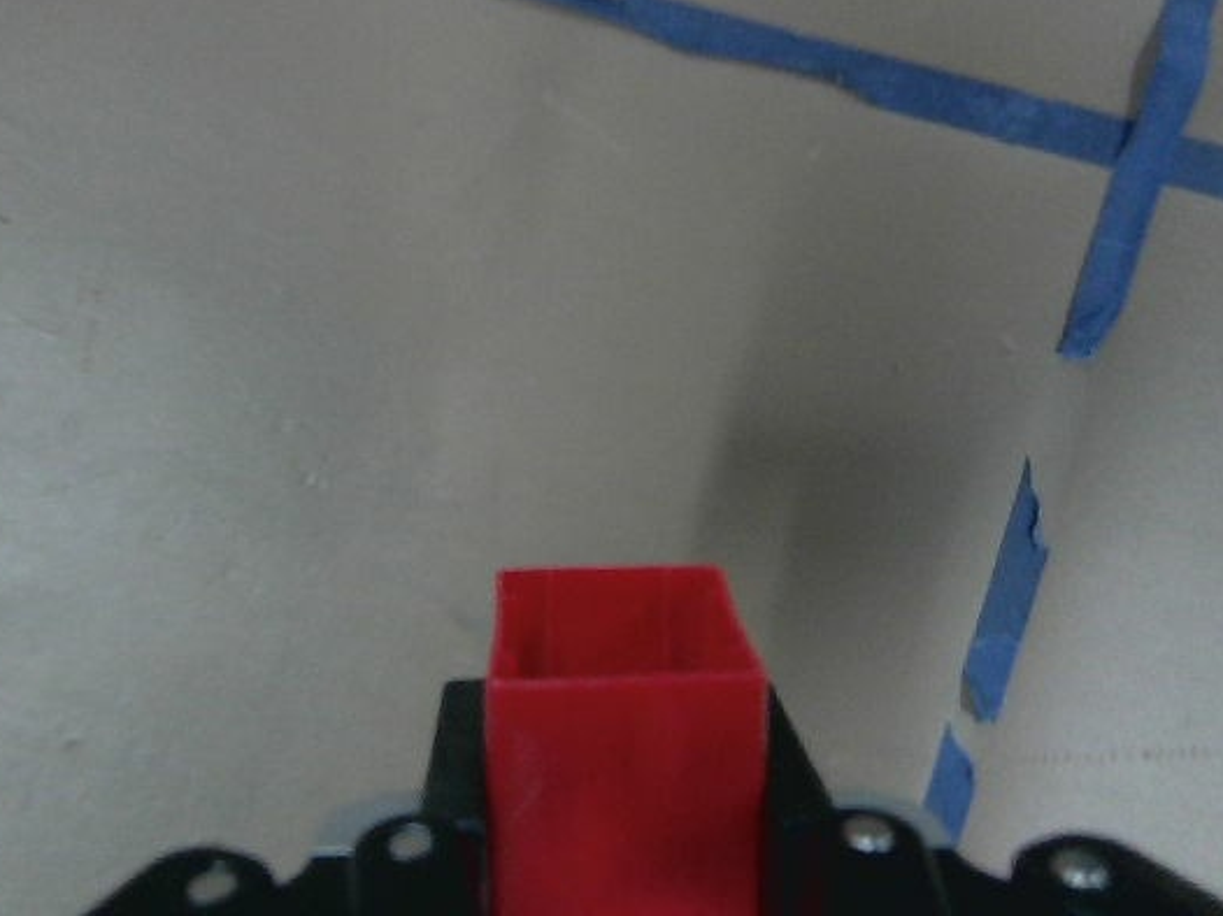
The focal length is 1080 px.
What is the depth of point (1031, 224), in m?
0.21
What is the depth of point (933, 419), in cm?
21.8
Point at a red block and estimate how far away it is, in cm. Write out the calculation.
Position in the image: (628, 684)
Opposite edges: (487, 741), (766, 741)
Apparent size = 766 − 487 = 279 px
Physical size ≈ 3.2 cm
Depth = focal length × physical size ÷ apparent size = 1080 × 3.2 ÷ 279 = 12.4 cm
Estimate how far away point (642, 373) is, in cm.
21.5
